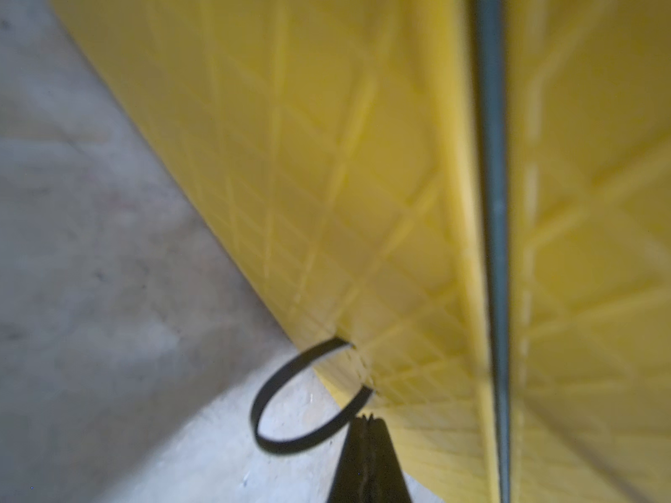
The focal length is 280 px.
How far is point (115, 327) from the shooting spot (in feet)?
0.235

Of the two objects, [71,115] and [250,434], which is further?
[250,434]

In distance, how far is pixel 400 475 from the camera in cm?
6.3

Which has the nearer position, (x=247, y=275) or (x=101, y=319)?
(x=101, y=319)

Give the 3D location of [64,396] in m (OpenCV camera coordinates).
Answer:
(-0.060, 0.031, 0.067)

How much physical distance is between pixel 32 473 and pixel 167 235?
55 mm

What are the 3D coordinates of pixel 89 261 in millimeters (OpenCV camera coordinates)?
(-54, 2, 67)

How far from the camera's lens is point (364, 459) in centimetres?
7.0

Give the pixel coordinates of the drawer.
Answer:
(339,175)

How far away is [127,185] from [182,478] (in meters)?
0.082

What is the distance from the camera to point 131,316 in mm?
74

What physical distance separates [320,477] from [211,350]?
0.098 m

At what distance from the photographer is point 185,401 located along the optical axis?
86 mm

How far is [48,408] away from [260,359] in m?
0.052

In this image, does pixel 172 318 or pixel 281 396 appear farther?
pixel 281 396

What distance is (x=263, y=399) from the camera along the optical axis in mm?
74

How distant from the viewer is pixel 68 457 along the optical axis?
0.069 meters

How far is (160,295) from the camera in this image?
0.255ft
